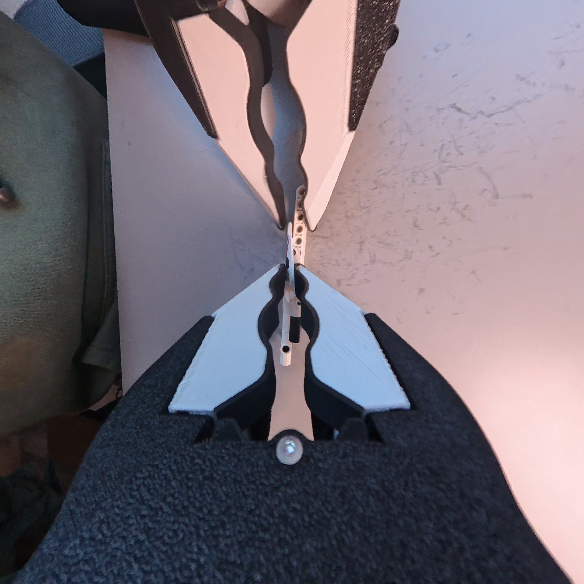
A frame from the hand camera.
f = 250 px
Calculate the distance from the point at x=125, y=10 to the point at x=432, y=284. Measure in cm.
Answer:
29.2
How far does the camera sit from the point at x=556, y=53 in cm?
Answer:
12.5
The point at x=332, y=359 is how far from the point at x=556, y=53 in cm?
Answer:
19.3
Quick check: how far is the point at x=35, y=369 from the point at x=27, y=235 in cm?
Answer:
9.9
